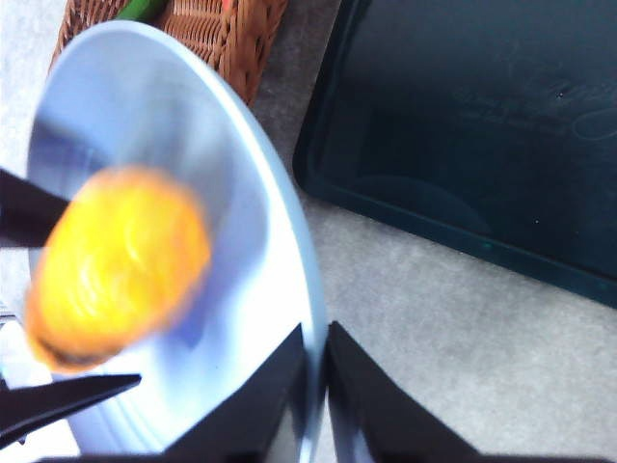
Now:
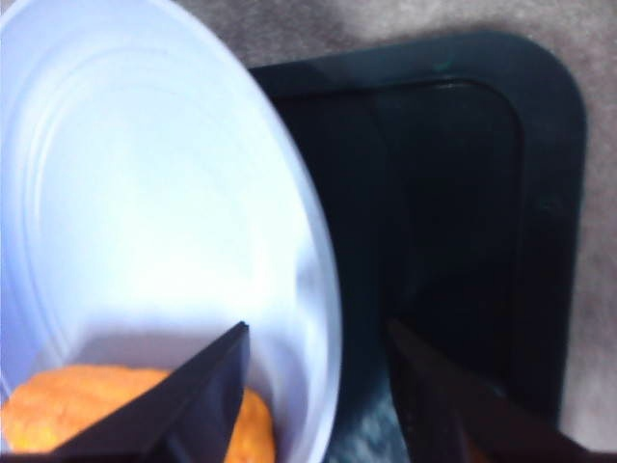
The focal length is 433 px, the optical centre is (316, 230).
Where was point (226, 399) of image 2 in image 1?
on the gripper
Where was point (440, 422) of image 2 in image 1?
on the gripper
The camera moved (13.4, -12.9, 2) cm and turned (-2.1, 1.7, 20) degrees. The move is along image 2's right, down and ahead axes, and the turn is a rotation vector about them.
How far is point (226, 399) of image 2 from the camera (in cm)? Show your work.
Match in image 1: it moves with the camera, so can't triangulate
Depth by eye ≈ 10.0 cm
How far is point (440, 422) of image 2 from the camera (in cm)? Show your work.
Match in image 1: it moves with the camera, so can't triangulate
Depth by eye ≈ 8.2 cm
